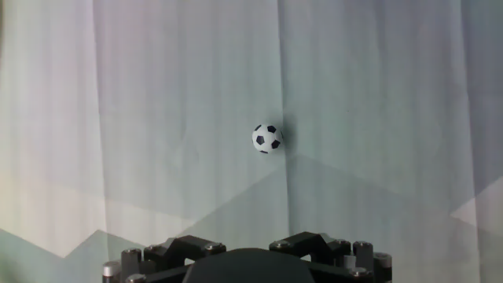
Edge to edge, the ball at (268, 134) spans 0.03 m.
